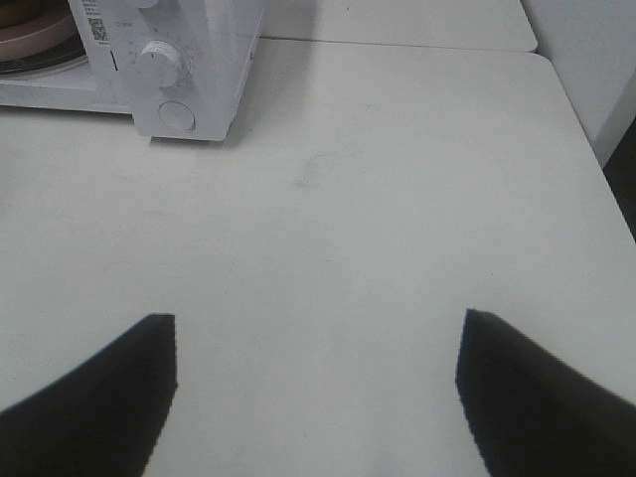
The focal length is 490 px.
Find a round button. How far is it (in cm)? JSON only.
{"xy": [162, 65], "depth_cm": 44.0}
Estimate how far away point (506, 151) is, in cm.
54.7
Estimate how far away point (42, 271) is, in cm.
42.6
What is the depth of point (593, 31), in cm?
57.0
